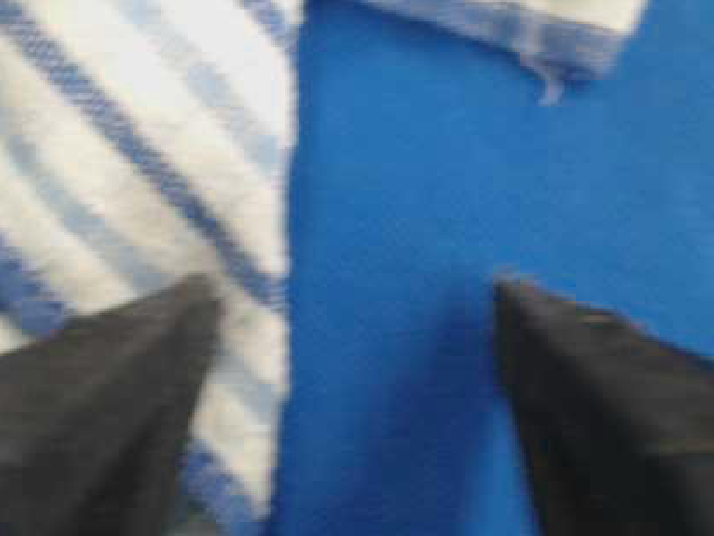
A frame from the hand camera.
camera to the spot at (83, 344) longer than camera to the spot at (277, 376)? Return a boolean.
false
Which is nearest the camera out of the spot at (90, 412) and the spot at (614, 211)?
the spot at (90, 412)
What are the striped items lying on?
a blue surface
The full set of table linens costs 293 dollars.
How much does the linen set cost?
293 dollars
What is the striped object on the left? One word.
towel
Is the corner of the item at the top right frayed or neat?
frayed, with loose threads
